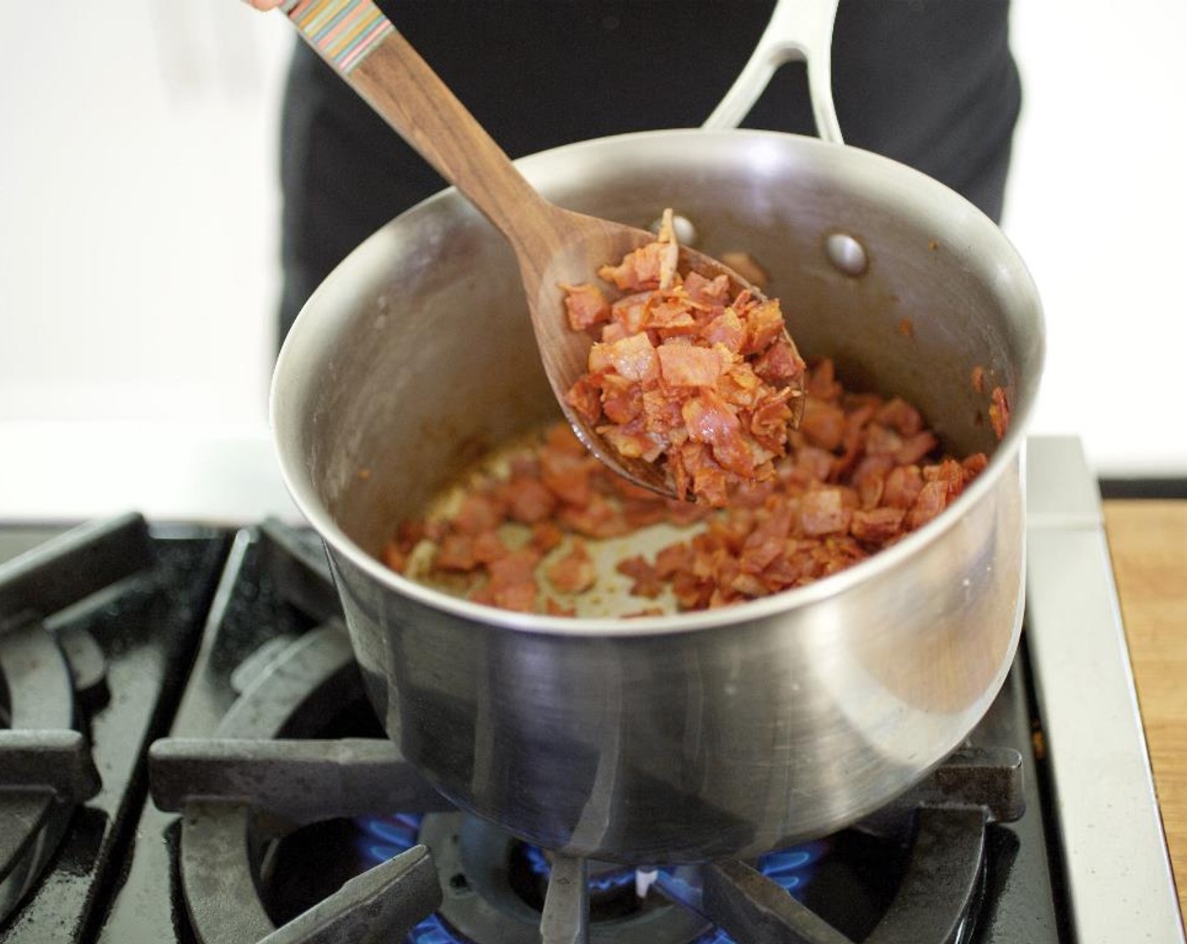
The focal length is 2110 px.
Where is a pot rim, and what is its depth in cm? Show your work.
Position in the image: (713, 615)
Edges: (322, 532), (1040, 372)
Size in pixels = √((1040 - 322)² + (532 - 372)²) = 736 px
Actual size ≈ 20.0 cm
Distance from the camera = focal length · actual size / size in pixels = 2110 · 20.0 / 736 = 57.3 cm
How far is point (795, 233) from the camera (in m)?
0.782
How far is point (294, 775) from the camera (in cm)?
69.9
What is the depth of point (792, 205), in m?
0.765
